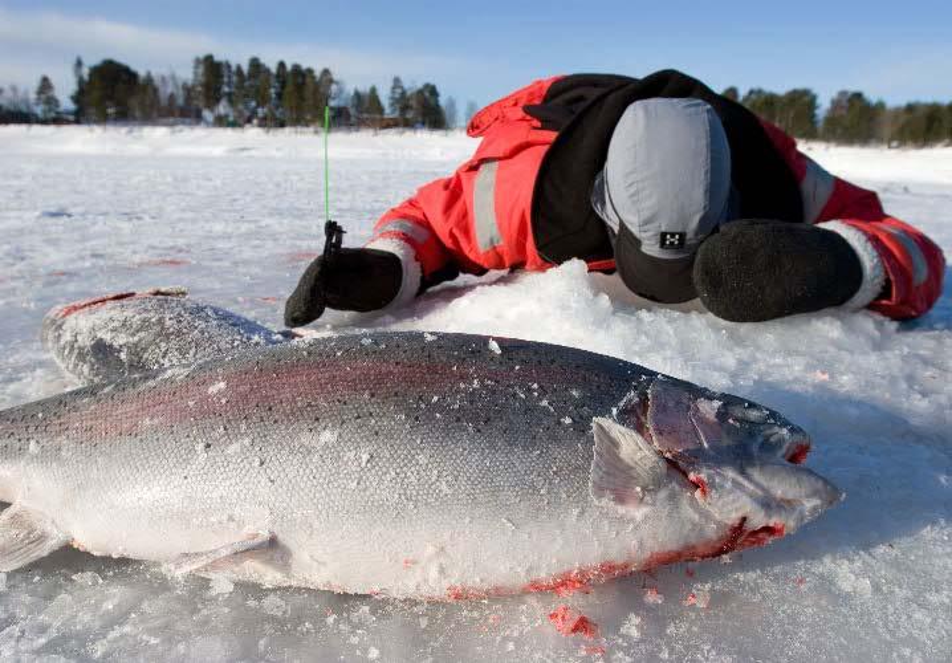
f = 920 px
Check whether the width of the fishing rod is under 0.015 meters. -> No
